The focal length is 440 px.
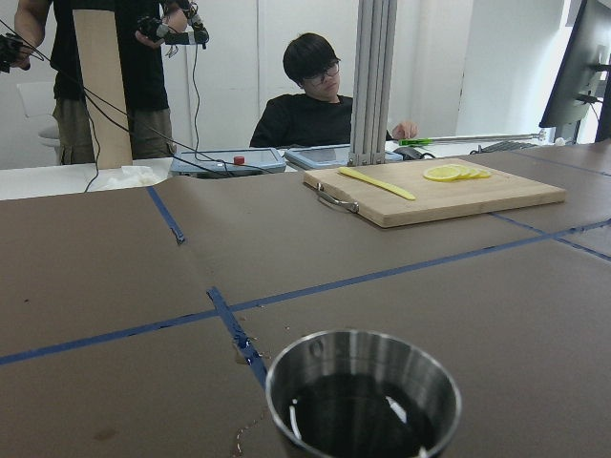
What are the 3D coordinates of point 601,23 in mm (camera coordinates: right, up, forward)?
(785, 553, 1168)

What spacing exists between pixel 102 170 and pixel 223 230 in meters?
0.824

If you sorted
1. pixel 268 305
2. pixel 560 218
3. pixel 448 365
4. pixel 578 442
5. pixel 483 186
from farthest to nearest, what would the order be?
pixel 483 186, pixel 560 218, pixel 268 305, pixel 448 365, pixel 578 442

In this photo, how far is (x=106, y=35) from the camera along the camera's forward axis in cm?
111.8

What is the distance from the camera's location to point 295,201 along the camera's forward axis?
64.1 cm

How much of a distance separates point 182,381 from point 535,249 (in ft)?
1.326

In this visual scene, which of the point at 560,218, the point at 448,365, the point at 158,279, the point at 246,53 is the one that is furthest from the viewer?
the point at 246,53

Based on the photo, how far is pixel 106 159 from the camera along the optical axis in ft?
3.937

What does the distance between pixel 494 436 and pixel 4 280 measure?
0.416m

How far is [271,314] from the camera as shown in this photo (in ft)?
1.182

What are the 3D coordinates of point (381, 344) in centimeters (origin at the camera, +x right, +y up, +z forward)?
(4.3, -6.5, 25.5)

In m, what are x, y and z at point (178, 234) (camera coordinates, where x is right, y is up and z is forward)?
(-0.148, -0.003, 0.512)

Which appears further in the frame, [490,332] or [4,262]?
[4,262]

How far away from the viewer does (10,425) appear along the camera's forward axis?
0.807 feet

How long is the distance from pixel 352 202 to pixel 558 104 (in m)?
0.866

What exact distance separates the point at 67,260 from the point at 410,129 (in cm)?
143.1

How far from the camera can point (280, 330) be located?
339 millimetres

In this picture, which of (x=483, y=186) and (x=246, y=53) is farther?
(x=246, y=53)

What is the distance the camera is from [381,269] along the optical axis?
441 millimetres

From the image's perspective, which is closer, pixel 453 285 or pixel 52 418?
pixel 52 418

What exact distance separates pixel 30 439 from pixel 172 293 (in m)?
0.164

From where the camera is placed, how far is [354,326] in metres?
0.345

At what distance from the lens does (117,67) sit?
1.154 metres
